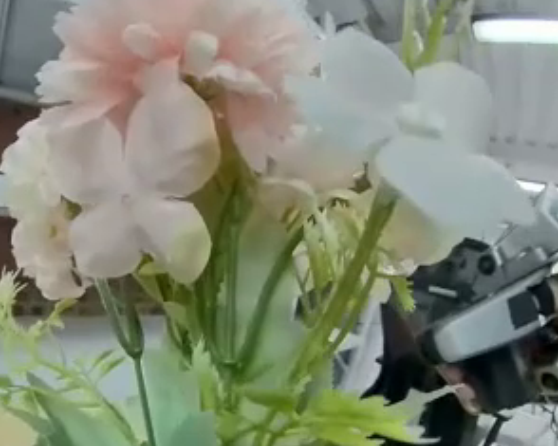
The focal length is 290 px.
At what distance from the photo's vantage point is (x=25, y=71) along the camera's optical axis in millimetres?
670

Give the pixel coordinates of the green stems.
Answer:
(228, 283)

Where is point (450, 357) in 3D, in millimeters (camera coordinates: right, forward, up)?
(110, 162, -74)

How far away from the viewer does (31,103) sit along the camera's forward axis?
0.810 m

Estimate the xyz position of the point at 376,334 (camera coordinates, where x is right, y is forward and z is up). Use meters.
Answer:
(0.673, 1.841, -0.697)

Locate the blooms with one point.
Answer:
(167, 55)

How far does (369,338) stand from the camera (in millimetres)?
1822

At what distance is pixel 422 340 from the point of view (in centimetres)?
18.0

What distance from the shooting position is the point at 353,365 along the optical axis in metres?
1.783

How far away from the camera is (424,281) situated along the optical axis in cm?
96.7

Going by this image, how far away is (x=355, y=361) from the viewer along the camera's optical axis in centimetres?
178.8

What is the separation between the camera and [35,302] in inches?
31.90
